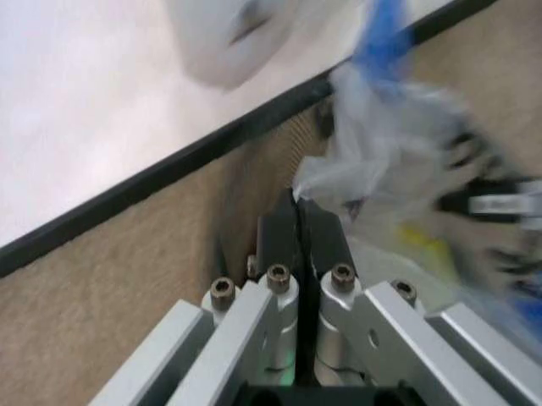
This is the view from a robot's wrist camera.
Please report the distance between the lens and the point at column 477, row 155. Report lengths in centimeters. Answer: Close to 19.8cm.
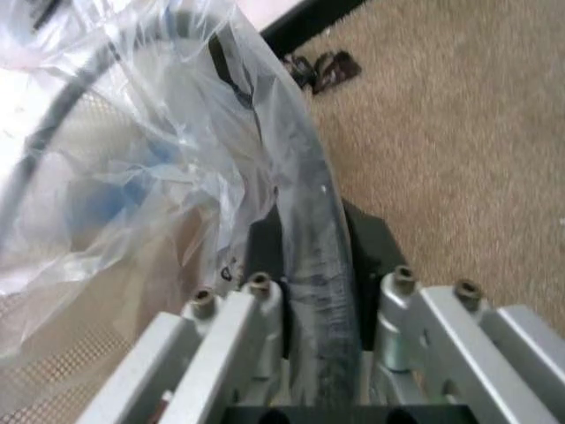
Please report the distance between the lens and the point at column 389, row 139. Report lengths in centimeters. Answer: Close to 35.4cm.
